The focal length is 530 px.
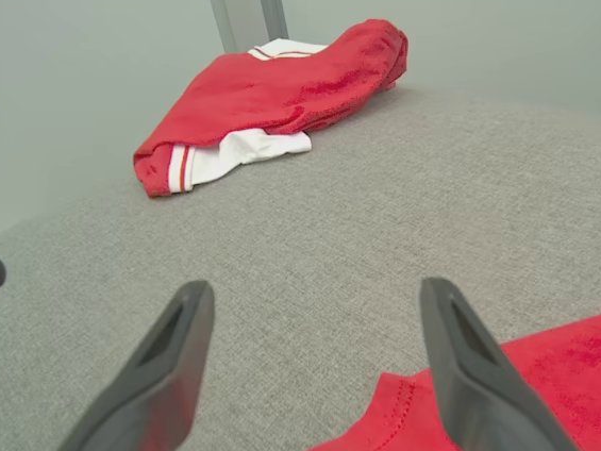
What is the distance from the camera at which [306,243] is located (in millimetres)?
295

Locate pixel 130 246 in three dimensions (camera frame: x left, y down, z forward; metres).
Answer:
(0.112, 0.014, 0.343)

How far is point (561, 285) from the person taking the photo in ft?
0.745

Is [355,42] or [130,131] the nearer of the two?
[355,42]

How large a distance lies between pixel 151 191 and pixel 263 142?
89 millimetres

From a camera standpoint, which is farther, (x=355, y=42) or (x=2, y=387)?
(x=355, y=42)

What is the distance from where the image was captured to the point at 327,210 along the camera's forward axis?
0.318m

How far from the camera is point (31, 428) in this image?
247 millimetres

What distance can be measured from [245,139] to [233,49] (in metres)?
0.597

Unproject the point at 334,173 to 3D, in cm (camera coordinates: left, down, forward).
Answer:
(-2.3, -3.4, 35.2)

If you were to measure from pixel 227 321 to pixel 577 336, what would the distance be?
0.156 m

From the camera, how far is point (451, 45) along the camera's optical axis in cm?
72.2

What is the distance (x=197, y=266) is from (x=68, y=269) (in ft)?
0.331

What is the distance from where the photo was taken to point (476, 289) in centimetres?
23.6

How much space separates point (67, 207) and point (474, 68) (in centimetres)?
54.7

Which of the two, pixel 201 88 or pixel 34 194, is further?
pixel 34 194

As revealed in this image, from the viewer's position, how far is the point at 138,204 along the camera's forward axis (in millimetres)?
392

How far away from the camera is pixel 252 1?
947 millimetres

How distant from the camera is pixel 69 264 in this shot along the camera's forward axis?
1.142ft

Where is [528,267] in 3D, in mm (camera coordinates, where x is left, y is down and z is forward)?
(-104, 19, 240)

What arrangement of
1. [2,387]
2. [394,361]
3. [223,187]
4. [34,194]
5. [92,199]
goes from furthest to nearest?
[34,194] → [92,199] → [223,187] → [2,387] → [394,361]

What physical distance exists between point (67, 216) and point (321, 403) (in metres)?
0.291

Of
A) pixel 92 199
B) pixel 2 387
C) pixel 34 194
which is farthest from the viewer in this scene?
pixel 34 194
